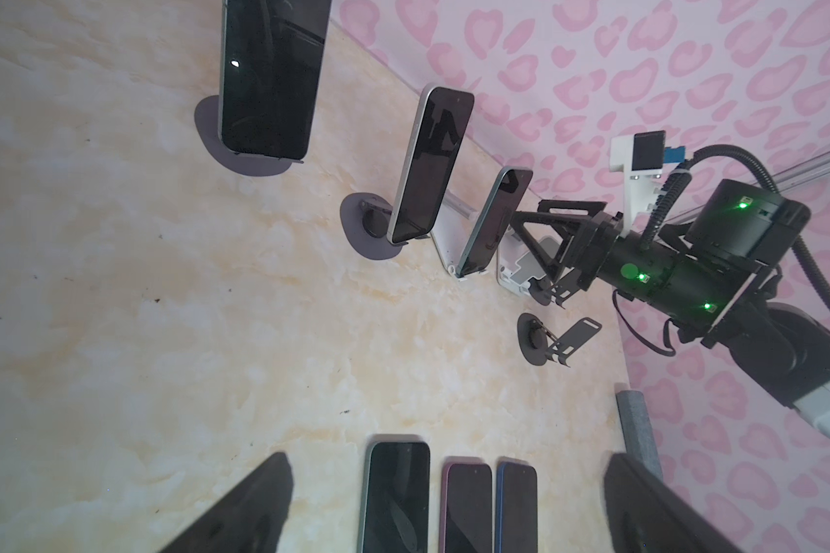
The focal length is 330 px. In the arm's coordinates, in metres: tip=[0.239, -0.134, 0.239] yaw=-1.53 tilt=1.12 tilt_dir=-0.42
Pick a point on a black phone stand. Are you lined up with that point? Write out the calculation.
Black phone stand: at (363, 210)
Where the gripper would land if lowered vertically: (242, 464)
Error right in the picture ≈ 0.064 m
Error up in the picture ≈ 0.253 m
Picture right, in the arm's axes = (cos(yaw), sin(yaw)) = (cos(-1.53), sin(-1.53)) = (0.041, -0.999)
Picture up, in the arm's axes = (-sin(yaw), cos(yaw)) = (0.999, 0.041)
Move = error right × picture right + error up × picture up = 0.064 × (0.041, -0.999) + 0.253 × (0.999, 0.041) = (0.255, -0.054) m
Target = tip + move = (0.239, -0.134) + (0.255, -0.054) = (0.494, -0.188) m
Length of the move = √(0.255² + (-0.054)²) = 0.261 m
Lined up (within 0.02 m)? 0.261 ≥ 0.02, so no
